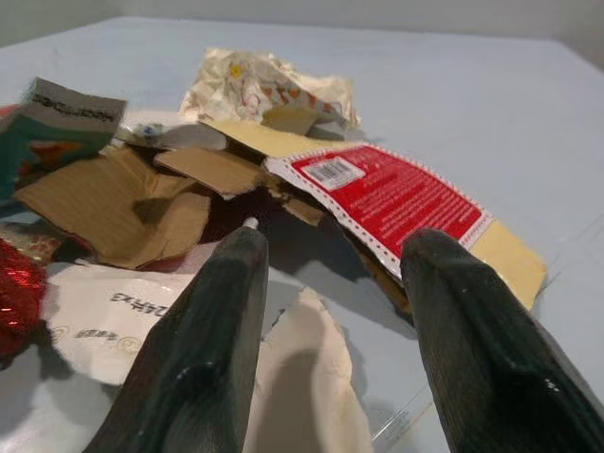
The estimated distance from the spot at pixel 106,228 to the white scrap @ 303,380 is 12 cm.
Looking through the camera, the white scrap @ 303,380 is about 12 cm away.
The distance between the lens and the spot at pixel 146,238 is 18 cm.
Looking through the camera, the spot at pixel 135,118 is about 24 cm away.
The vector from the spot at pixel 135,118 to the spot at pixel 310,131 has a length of 12 cm.
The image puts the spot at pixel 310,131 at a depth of 29 cm.
